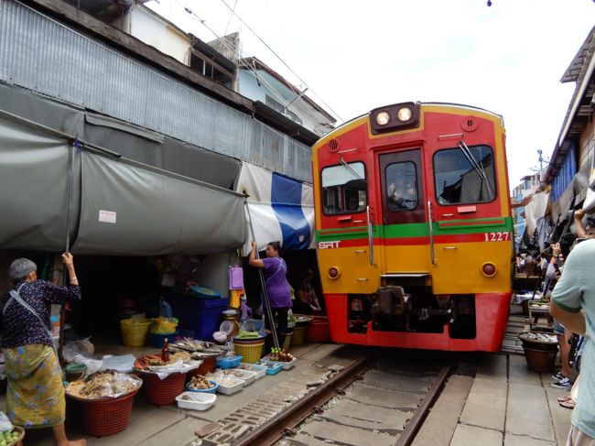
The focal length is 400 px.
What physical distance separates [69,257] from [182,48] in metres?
8.41

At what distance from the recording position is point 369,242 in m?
5.76

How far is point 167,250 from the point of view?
516 centimetres

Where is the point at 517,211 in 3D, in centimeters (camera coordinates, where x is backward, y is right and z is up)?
(-3400, 1881, 102)

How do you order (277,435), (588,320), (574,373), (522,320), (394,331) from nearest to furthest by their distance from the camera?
(588,320), (277,435), (574,373), (394,331), (522,320)

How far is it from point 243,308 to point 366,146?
3.35m

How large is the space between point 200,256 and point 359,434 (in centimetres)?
410

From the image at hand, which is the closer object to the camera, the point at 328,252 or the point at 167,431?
the point at 167,431

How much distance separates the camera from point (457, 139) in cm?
557

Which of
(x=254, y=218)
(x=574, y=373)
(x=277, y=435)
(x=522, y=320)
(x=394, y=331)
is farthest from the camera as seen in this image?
(x=522, y=320)

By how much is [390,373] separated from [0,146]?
214 inches

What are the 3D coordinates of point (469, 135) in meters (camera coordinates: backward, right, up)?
(-5.52, 2.38, 1.22)

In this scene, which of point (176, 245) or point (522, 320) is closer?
point (176, 245)

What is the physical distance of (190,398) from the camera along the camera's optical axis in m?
4.33

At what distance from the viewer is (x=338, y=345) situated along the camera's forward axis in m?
7.37

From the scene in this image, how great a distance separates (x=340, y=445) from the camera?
3.60 meters

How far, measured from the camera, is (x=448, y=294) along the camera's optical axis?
545 cm

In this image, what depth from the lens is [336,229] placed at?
6.25m

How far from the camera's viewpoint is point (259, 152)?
8.26m

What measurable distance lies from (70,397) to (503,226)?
207 inches

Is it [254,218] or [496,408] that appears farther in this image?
[254,218]

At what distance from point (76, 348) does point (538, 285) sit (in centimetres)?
1433

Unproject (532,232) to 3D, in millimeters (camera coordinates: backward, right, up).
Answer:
(-12570, 7419, -289)
